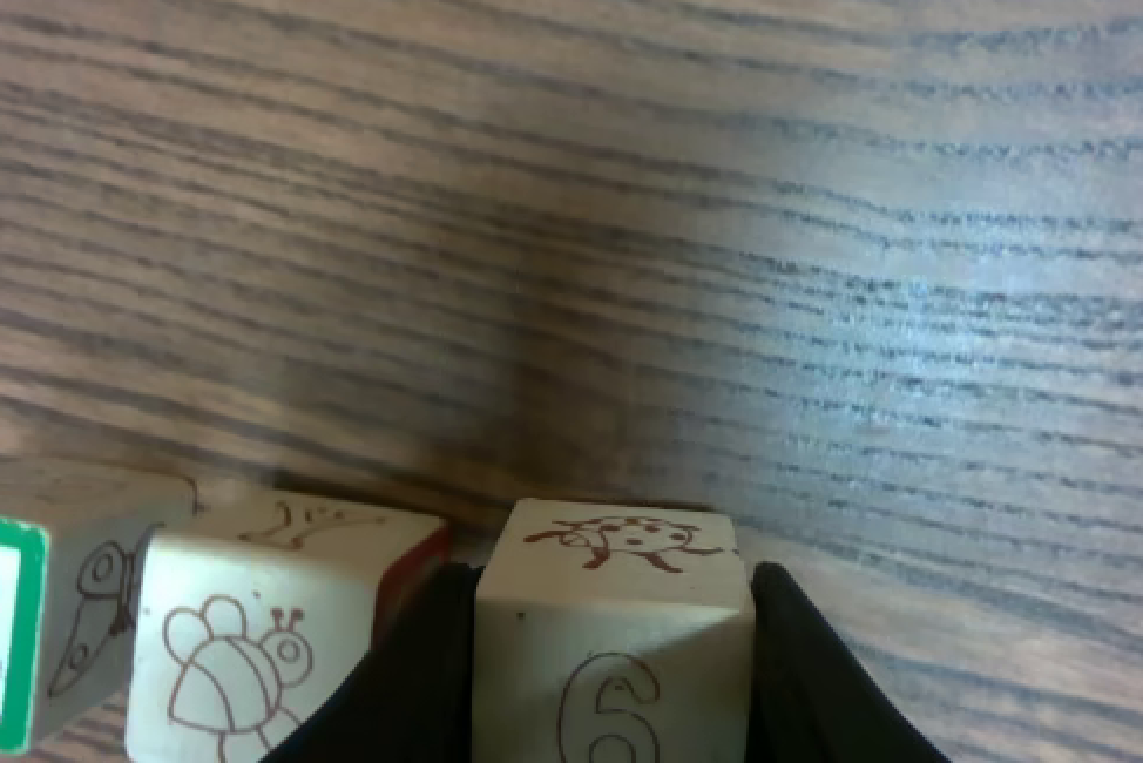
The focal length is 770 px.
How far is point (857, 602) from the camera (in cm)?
11.2
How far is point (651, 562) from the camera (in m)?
0.092
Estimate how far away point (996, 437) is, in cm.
11.0
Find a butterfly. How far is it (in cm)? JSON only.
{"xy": [106, 574], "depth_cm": 10.6}
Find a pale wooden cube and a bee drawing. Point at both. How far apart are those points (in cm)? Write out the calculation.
Pale wooden cube: pixel (613, 599), depth ≈ 8.1 cm
Bee drawing: pixel (242, 670), depth ≈ 9.2 cm
Gap across the image ≈ 4.6 cm
Depth gap = 9.2 − 8.1 = 1.1 cm
Total distance = √(gap across the image² + depth gap²) = √(4.6² + 1.1²) = 4.7 cm
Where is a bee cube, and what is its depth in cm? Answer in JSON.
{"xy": [285, 576], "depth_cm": 9.1}
